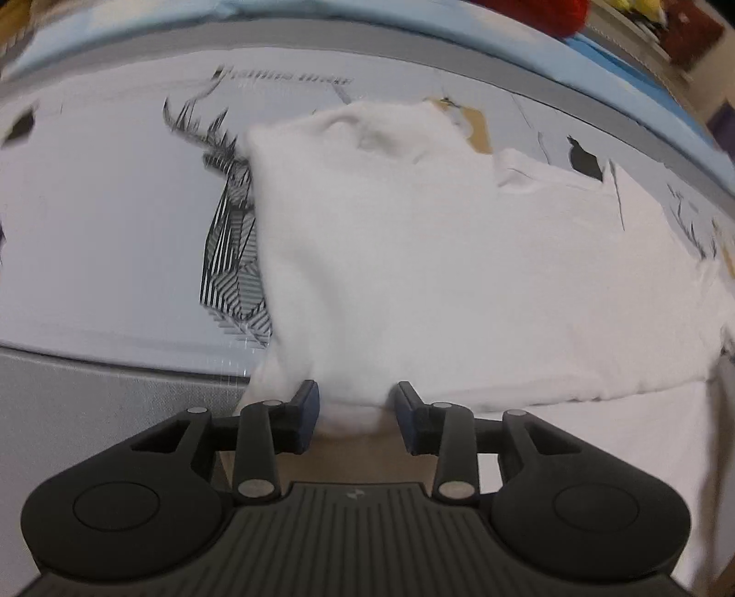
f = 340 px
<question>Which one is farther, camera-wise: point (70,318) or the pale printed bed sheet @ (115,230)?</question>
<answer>the pale printed bed sheet @ (115,230)</answer>
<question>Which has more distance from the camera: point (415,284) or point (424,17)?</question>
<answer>point (424,17)</answer>
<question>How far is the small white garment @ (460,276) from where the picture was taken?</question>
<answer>about 19.7cm</answer>
